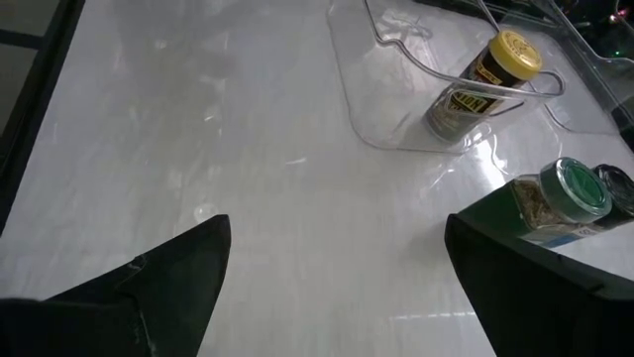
Compared with the jaws, the yellow-lidded spice jar at (505,65) is further to the right in the image.
The gripper lines up with the green jar at (551,201) by moving to the right.
The answer for where the yellow-lidded spice jar at (505,65) is vertically in the image relative to the green jar at (551,201) is up.
